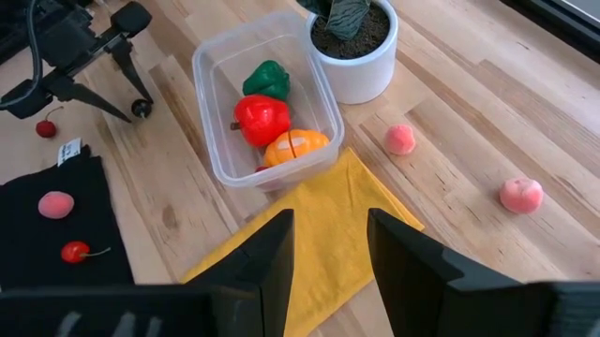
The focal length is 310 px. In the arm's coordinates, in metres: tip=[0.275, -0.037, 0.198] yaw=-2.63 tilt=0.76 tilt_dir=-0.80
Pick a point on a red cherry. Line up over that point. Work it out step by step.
Red cherry: pixel (76, 249)
Going straight down, the gripper lands at: (367, 262)
Error right in the picture ≈ -0.326 m
Error up in the picture ≈ 0.017 m
Picture right, in the arm's axes = (cos(yaw), sin(yaw)) = (cos(-2.63), sin(-2.63)) = (-0.872, -0.490)
Picture up, in the arm's axes = (-sin(yaw), cos(yaw)) = (0.490, -0.872)
Move = error right × picture right + error up × picture up = -0.326 × (-0.872, -0.490) + 0.017 × (0.490, -0.872) = (0.293, 0.145) m
Goal = tip + move = (0.275, -0.037) + (0.293, 0.145) = (0.568, 0.108) m
Distance to move = √(0.293² + 0.145²) = 0.327 m
Lined up before the move (within 0.02 m)? 0.327 ≥ 0.02, so no
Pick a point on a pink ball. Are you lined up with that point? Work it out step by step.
Pink ball: pixel (57, 202)
Going straight down, the gripper lands at: (367, 262)
Error right in the picture ≈ -0.365 m
Error up in the picture ≈ 0.073 m
Picture right, in the arm's axes = (cos(yaw), sin(yaw)) = (cos(-2.63), sin(-2.63)) = (-0.872, -0.490)
Picture up, in the arm's axes = (-sin(yaw), cos(yaw)) = (0.490, -0.872)
Move = error right × picture right + error up × picture up = -0.365 × (-0.872, -0.490) + 0.073 × (0.490, -0.872) = (0.354, 0.115) m
Goal = tip + move = (0.275, -0.037) + (0.354, 0.115) = (0.629, 0.078) m
Distance to move = √(0.354² + 0.115²) = 0.372 m
Lined up (within 0.02 m)? 0.372 ≥ 0.02, so no
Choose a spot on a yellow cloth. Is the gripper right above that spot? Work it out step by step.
Yellow cloth: pixel (332, 199)
Going straight down, the gripper lands at: (367, 262)
Error right in the picture ≈ -0.031 m
Error up in the picture ≈ 0.062 m
Picture right, in the arm's axes = (cos(yaw), sin(yaw)) = (cos(-2.63), sin(-2.63)) = (-0.872, -0.490)
Picture up, in the arm's axes = (-sin(yaw), cos(yaw)) = (0.490, -0.872)
Move = error right × picture right + error up × picture up = -0.031 × (-0.872, -0.490) + 0.062 × (0.490, -0.872) = (0.057, -0.039) m
Goal = tip + move = (0.275, -0.037) + (0.057, -0.039) = (0.332, -0.076) m
Distance to move = √(0.057² + (-0.039)²) = 0.069 m
Lined up (within 0.02 m)? 0.069 ≥ 0.02, so no
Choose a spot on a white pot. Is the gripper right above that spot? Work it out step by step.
White pot: pixel (359, 76)
Going straight down, the gripper lands at: (367, 262)
Error right in the picture ≈ 0.008 m (measured in the arm's xy plane; from this camera angle, the point appears left of the landing spot)
Error up in the picture ≈ 0.177 m
Picture right, in the arm's axes = (cos(yaw), sin(yaw)) = (cos(-2.63), sin(-2.63)) = (-0.872, -0.490)
Picture up, in the arm's axes = (-sin(yaw), cos(yaw)) = (0.490, -0.872)
Move = error right × picture right + error up × picture up = 0.008 × (-0.872, -0.490) + 0.177 × (0.490, -0.872) = (0.080, -0.158) m
Goal = tip + move = (0.275, -0.037) + (0.080, -0.158) = (0.355, -0.195) m
Distance to move = √(0.080² + (-0.158)²) = 0.177 m
Lined up (within 0.02 m)? 0.177 ≥ 0.02, so no
